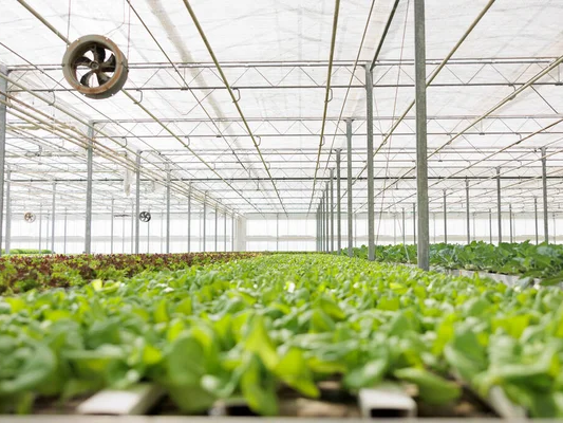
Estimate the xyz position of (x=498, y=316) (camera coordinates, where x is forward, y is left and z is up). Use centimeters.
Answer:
(134, -64, -31)

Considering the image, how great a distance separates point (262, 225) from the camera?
45.2 m

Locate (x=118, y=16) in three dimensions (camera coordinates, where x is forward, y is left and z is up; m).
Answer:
(8.20, 2.92, 3.49)

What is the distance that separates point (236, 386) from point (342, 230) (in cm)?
4094

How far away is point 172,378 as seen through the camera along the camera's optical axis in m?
0.97

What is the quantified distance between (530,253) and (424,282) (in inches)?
94.3

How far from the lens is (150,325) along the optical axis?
1325 millimetres

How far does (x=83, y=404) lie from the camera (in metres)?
1.00

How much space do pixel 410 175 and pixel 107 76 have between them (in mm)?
20407

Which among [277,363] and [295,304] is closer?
[277,363]

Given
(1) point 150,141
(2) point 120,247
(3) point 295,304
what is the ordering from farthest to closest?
(2) point 120,247, (1) point 150,141, (3) point 295,304

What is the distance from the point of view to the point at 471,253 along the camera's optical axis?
22.8 feet

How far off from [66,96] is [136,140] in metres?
5.36

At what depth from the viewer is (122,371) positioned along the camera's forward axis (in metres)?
1.06

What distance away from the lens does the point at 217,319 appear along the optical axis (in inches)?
54.1

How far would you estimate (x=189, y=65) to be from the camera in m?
10.3

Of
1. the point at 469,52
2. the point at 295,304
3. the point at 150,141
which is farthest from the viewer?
the point at 150,141

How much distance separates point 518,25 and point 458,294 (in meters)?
8.47

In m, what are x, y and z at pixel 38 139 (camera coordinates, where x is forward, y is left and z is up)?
(15.13, 8.02, 2.39)

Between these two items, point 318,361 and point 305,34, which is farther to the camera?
point 305,34

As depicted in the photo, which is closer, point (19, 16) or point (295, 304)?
point (295, 304)

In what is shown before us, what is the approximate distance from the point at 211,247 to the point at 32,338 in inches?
1798

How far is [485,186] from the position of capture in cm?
2939
